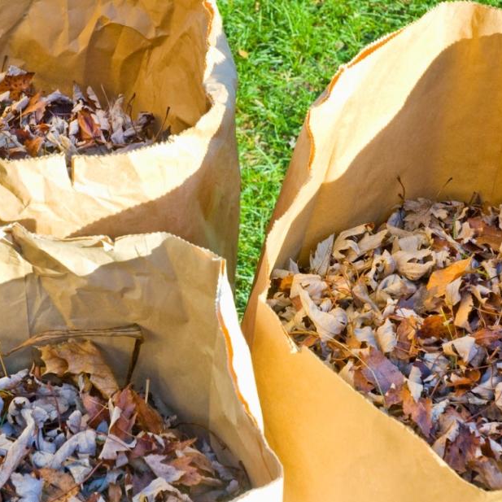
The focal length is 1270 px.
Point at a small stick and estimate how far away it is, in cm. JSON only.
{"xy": [74, 334], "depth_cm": 115.8}
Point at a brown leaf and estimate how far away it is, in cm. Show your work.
Position in the image: (80, 364)
Edge pixels: (41, 347), (118, 385)
Size in the image = √((118 − 41)² + (385 − 347)²) = 86 px
Physical size ≈ 7.8 cm
Depth = focal length × physical size ÷ size in the image = 1270 × 7.8 ÷ 86 = 115.2 cm
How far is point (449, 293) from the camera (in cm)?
120.2
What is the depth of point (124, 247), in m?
1.085
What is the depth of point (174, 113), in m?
1.358
